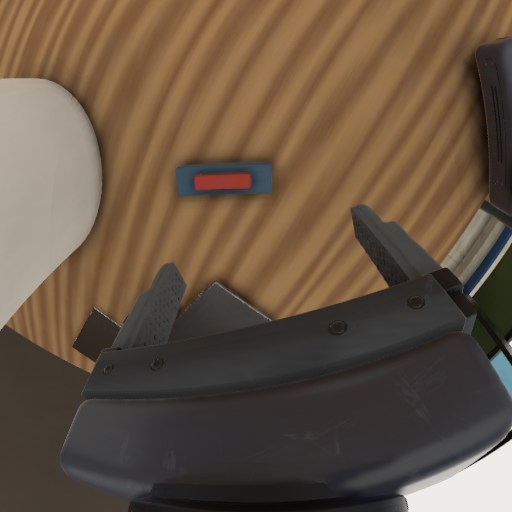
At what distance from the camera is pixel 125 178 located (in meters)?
0.378

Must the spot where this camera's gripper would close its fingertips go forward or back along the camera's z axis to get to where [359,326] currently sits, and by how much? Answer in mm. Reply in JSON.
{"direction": "back", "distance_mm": 99}

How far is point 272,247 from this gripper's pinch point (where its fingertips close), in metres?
0.286

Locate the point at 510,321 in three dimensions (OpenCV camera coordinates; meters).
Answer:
(1.535, 0.395, 1.024)

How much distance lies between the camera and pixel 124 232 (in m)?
0.426

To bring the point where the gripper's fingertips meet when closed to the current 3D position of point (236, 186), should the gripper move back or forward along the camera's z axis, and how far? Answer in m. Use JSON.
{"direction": "forward", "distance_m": 0.201}

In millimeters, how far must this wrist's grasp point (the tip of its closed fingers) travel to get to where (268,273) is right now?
313

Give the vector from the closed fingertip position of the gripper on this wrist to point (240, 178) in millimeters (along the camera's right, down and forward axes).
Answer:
(-25, -102, 195)

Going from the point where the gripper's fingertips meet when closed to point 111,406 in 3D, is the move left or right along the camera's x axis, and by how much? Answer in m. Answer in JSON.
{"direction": "left", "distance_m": 0.043}

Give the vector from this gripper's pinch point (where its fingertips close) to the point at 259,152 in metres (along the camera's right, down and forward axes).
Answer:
(0.001, -0.146, 0.207)

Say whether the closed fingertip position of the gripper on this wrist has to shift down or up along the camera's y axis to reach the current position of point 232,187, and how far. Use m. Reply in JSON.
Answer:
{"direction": "up", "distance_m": 0.091}

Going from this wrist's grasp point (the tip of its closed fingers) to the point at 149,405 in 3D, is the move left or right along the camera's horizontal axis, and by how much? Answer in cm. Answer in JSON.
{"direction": "left", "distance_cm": 3.0}

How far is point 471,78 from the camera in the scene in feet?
0.891

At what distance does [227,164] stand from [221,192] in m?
0.042

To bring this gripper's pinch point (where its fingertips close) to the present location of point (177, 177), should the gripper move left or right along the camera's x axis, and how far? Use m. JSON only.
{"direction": "left", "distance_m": 0.118}

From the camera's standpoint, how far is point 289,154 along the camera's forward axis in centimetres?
36.4

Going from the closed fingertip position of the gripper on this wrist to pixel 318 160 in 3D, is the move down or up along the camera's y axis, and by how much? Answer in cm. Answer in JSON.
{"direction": "up", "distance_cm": 13.8}

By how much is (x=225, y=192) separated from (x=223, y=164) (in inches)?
1.61

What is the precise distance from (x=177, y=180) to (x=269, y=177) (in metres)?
0.133

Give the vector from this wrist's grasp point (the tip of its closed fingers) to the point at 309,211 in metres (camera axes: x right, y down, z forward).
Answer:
(0.081, -0.066, 0.252)
